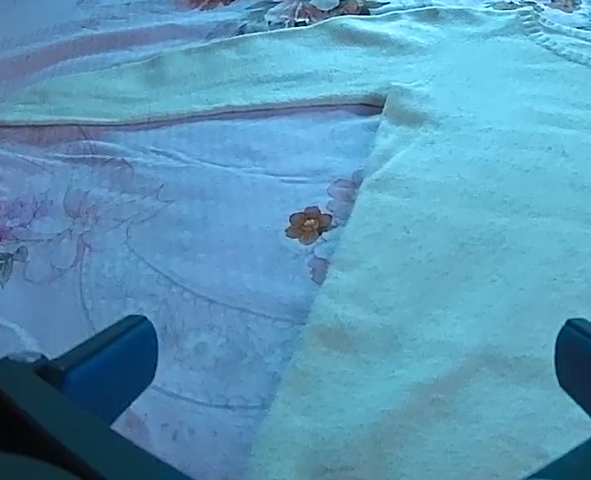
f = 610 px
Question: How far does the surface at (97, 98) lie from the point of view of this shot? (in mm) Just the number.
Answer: 556

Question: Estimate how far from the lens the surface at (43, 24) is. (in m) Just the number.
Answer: 0.689

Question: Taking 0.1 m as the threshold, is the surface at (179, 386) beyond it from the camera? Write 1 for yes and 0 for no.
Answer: 1

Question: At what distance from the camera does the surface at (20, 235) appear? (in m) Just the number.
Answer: 0.431

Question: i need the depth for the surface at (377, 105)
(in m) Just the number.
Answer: 0.502

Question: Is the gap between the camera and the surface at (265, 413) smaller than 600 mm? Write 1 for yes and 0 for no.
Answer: 1

